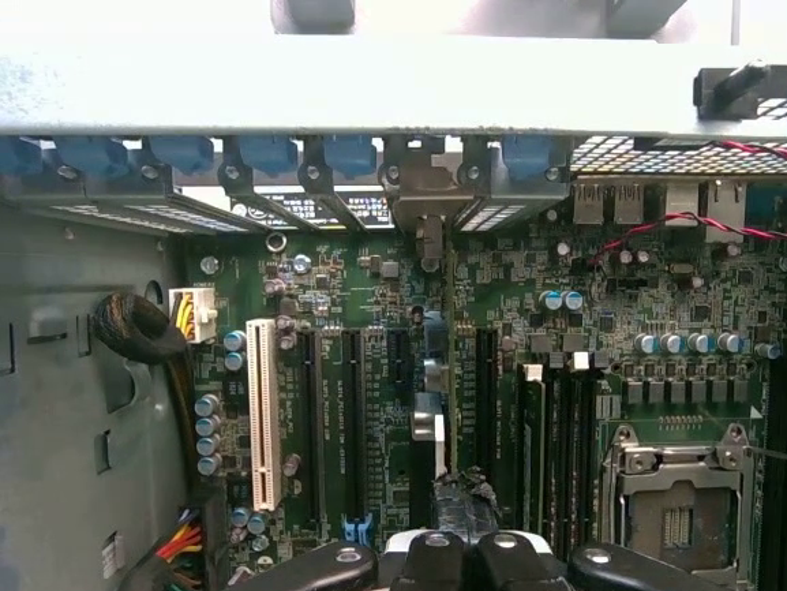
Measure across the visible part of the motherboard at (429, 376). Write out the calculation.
Actual size: about 27.3 cm
Opposite edges: (196, 366), (767, 391)
Apparent size = sqrt((767 - 196)^2 + (391 - 366)^2) = 572 px
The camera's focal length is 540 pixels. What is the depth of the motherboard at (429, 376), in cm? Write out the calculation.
Distance from the camera = focal length * actual size / apparent size = 540 * 27.3 / 572 = 25.8 cm
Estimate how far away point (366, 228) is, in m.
0.239
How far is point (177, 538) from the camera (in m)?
0.219
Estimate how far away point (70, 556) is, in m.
0.172
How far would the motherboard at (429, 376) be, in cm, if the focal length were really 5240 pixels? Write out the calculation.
Distance from the camera = focal length * actual size / apparent size = 5240 * 27.3 / 572 = 250.1 cm
